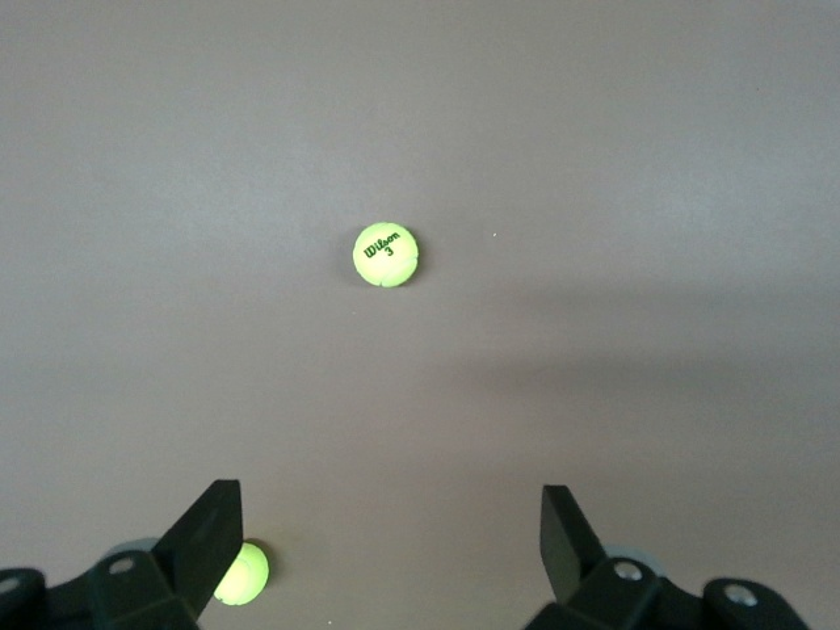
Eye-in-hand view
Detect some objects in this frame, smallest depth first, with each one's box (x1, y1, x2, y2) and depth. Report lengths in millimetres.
1. yellow tennis ball: [353, 222, 419, 287], 520 mm
2. yellow tennis ball: [214, 542, 269, 605], 584 mm

